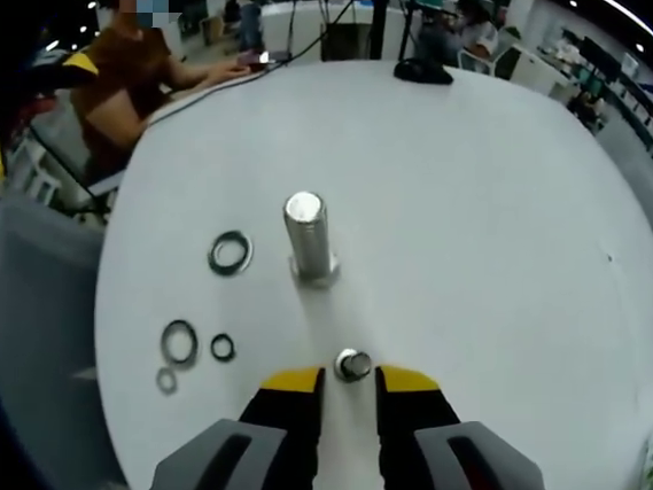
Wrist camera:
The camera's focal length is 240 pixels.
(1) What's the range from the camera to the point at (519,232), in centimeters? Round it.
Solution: 17 cm.
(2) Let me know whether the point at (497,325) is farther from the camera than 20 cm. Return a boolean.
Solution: False
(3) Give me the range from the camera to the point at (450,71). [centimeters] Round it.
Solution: 37 cm.
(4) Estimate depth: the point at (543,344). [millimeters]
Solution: 122 mm.
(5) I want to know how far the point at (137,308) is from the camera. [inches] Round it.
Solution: 6 in.
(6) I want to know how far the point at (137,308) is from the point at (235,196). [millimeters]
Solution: 128 mm.
